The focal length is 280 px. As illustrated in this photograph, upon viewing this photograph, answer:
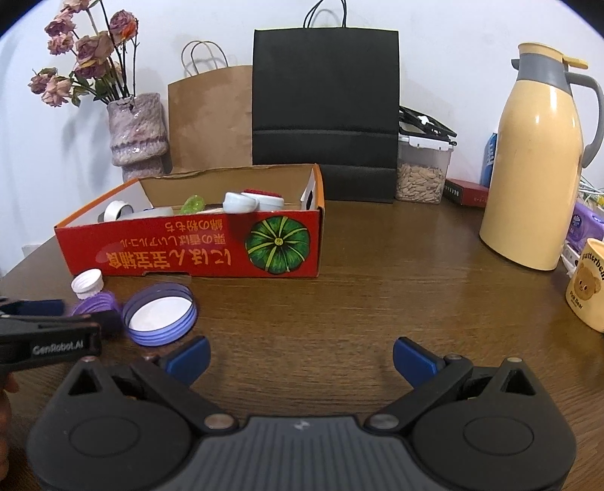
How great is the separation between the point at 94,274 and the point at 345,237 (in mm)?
309

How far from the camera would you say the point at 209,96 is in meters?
0.448

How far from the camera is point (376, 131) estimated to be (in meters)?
0.419

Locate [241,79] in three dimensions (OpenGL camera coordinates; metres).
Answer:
(-0.117, 0.367, -0.432)

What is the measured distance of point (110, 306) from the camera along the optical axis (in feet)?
0.643

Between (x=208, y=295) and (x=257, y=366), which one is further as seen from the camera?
(x=208, y=295)

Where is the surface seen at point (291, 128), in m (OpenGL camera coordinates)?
(-0.020, 0.245, -0.432)

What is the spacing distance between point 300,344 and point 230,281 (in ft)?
0.347

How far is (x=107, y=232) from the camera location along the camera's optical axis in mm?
241

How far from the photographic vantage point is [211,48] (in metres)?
0.436

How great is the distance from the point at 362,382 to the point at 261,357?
0.233 ft

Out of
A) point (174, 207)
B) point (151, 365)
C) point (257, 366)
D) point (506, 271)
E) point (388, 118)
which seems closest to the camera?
point (151, 365)

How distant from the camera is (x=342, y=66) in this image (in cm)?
36.8

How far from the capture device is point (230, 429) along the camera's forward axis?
0.053 meters

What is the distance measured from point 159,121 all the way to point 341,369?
589mm

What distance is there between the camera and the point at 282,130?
43.6 centimetres

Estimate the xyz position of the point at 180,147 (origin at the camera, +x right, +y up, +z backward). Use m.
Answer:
(-0.261, 0.264, -0.512)

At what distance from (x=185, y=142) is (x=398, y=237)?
45.7cm

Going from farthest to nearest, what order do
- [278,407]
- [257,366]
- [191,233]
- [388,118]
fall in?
1. [388,118]
2. [191,233]
3. [257,366]
4. [278,407]

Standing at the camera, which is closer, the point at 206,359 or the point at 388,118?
the point at 206,359

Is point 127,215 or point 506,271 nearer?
point 506,271

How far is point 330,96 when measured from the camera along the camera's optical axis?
0.398m

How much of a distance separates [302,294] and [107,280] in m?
0.225
